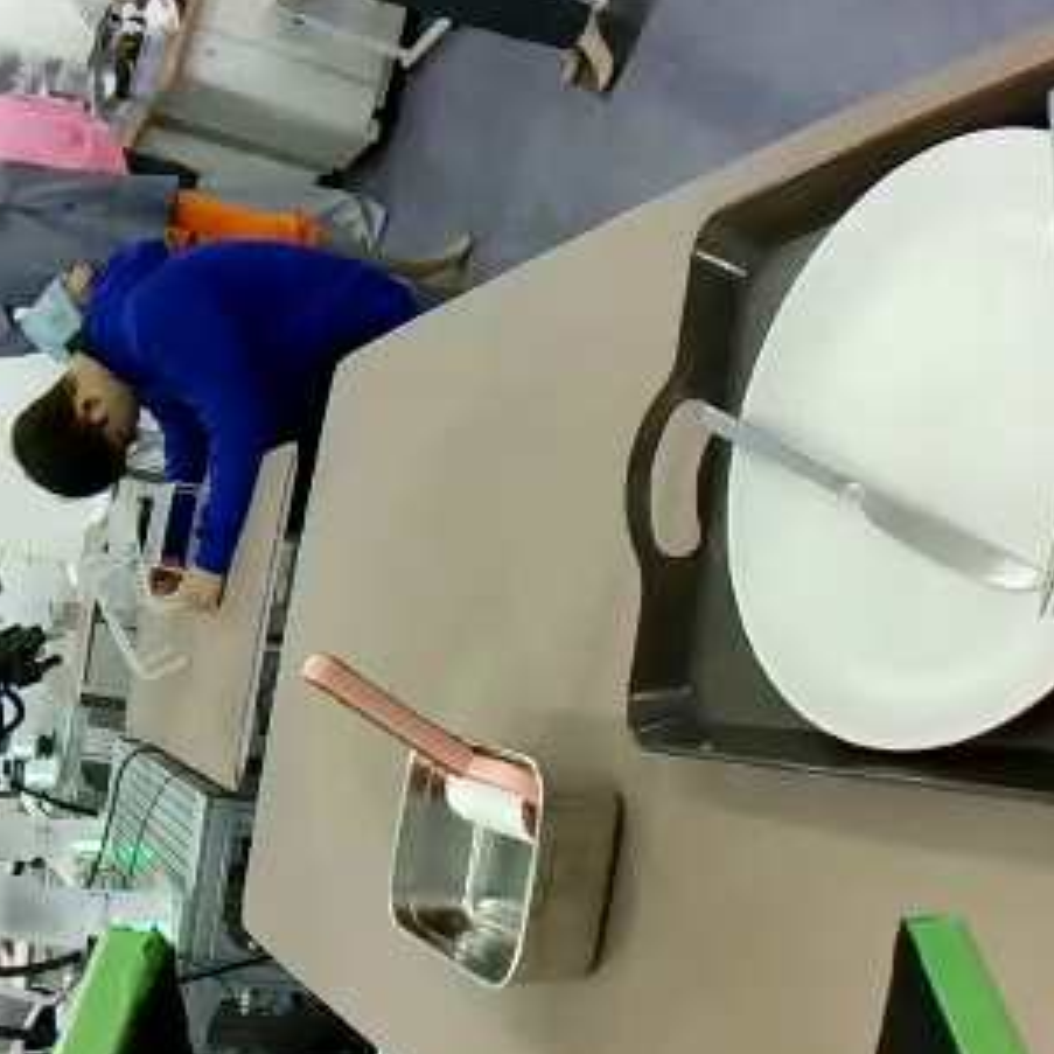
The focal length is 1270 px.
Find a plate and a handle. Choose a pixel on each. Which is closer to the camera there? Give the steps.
Plate: at (912, 358), depth ≈ 53.0 cm
Handle: at (453, 754), depth ≈ 70.6 cm
Depths: 53.0 < 70.6
Answer: plate
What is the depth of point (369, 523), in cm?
111.7
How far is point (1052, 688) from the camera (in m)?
0.414
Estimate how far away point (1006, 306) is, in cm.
48.3
